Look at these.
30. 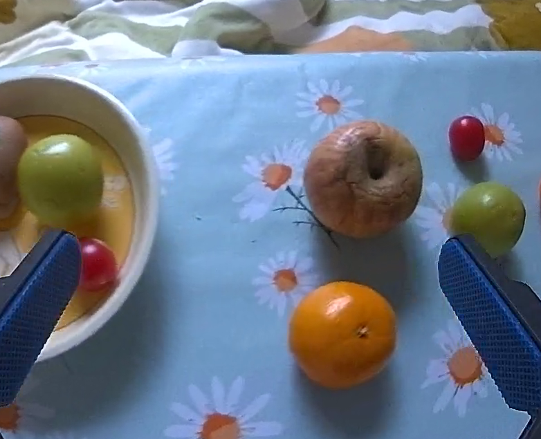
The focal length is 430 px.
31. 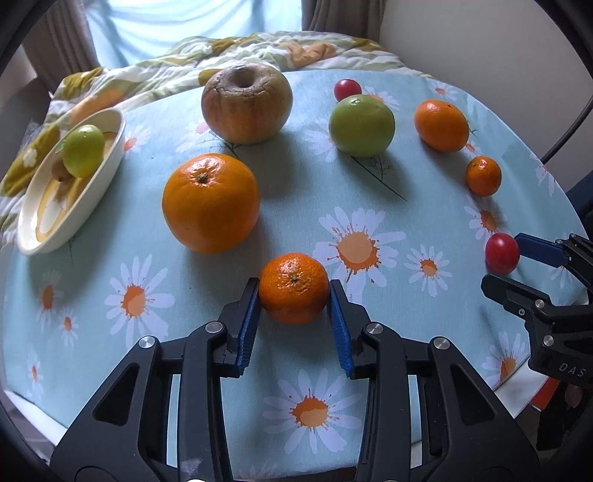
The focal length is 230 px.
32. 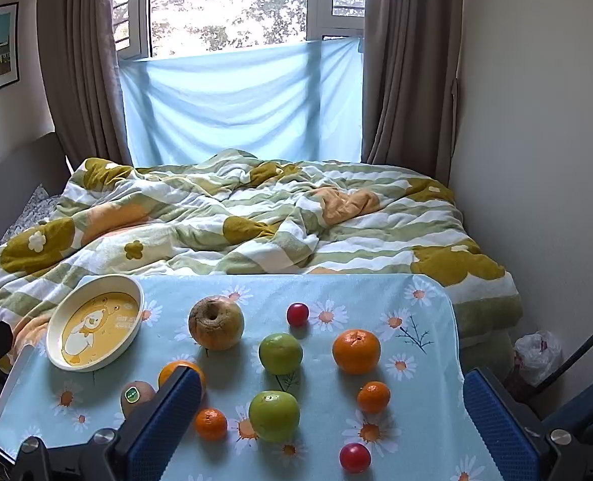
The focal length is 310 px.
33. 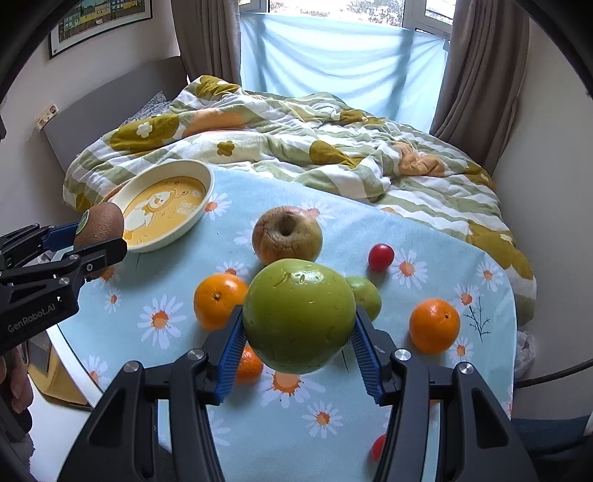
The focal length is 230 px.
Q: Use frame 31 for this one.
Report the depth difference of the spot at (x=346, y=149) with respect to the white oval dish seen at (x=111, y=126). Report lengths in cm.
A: about -2.8 cm
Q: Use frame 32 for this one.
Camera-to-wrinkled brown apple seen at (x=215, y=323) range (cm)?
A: about 36.1 cm
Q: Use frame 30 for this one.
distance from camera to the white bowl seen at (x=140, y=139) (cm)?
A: about 25.0 cm
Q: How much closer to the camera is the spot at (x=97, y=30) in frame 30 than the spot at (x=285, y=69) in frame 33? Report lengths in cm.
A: 60.3 cm
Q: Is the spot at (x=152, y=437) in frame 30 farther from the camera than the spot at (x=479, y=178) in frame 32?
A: no
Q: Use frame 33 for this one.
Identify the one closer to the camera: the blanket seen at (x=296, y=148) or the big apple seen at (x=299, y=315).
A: the big apple
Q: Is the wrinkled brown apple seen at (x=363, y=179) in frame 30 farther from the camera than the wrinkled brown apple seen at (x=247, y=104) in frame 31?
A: yes
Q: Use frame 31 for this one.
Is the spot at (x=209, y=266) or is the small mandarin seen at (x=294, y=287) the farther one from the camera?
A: the spot at (x=209, y=266)
